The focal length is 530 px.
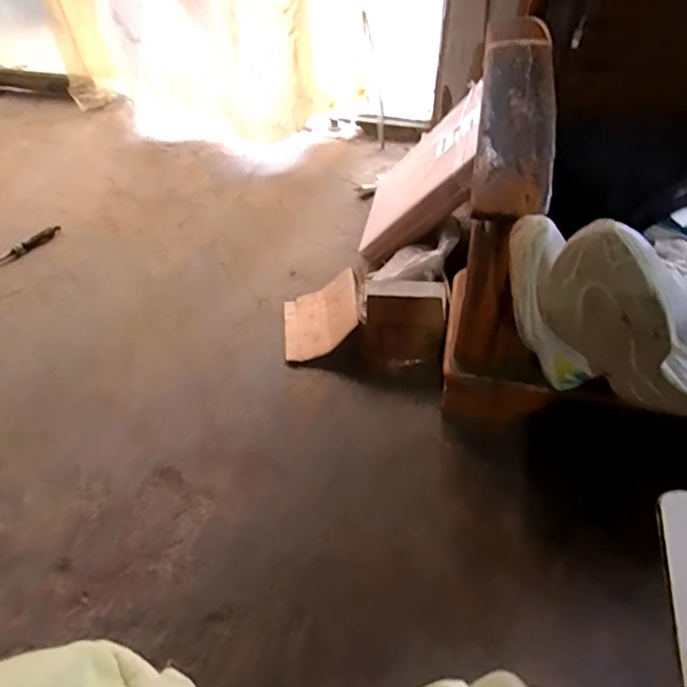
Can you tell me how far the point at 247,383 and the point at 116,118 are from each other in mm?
1210

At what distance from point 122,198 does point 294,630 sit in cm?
113.2

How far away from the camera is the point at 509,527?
0.883 meters

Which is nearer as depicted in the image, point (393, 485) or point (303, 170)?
point (393, 485)

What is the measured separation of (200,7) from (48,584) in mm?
1334

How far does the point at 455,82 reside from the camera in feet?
3.992

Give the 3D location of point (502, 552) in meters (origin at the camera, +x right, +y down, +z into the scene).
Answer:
(0.257, 0.337, 0.857)

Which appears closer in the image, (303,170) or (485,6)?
(485,6)

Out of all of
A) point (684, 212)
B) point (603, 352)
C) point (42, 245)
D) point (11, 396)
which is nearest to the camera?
point (603, 352)

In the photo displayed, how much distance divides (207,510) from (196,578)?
10.6 cm

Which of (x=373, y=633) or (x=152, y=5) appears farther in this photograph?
(x=152, y=5)

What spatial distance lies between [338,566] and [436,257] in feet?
1.948

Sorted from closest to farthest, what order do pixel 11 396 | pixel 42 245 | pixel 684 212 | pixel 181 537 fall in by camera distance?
pixel 684 212, pixel 181 537, pixel 11 396, pixel 42 245

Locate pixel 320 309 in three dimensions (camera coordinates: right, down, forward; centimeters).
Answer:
(-4.8, -7.2, 112.9)

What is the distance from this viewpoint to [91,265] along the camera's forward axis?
4.168ft

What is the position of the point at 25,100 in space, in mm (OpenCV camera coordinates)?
(-1042, -796, 1740)

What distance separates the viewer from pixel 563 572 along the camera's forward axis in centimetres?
82.5

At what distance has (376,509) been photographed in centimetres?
90.0

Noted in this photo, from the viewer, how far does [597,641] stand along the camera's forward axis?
71.7cm

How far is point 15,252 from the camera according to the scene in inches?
50.52

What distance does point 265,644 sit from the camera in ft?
2.511

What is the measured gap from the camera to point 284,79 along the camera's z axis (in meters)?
1.363

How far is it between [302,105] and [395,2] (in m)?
0.348
